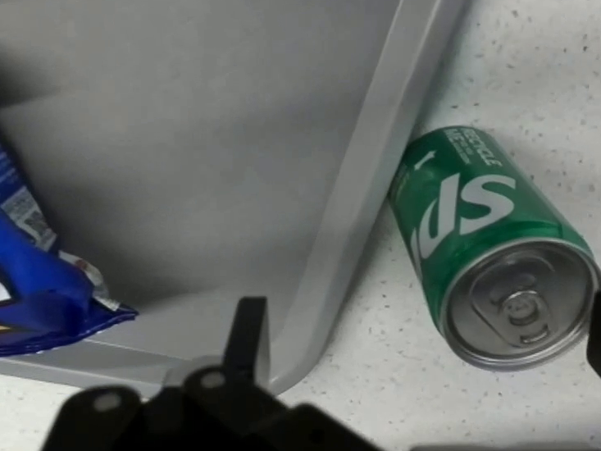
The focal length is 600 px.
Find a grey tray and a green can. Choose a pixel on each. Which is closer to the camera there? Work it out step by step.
Grey tray: at (203, 87), depth ≈ 25.3 cm
Green can: at (510, 275), depth ≈ 18.9 cm
Depths: 18.9 < 25.3
Answer: green can
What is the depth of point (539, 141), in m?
0.277
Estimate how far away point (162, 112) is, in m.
0.257
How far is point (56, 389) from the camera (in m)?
0.338
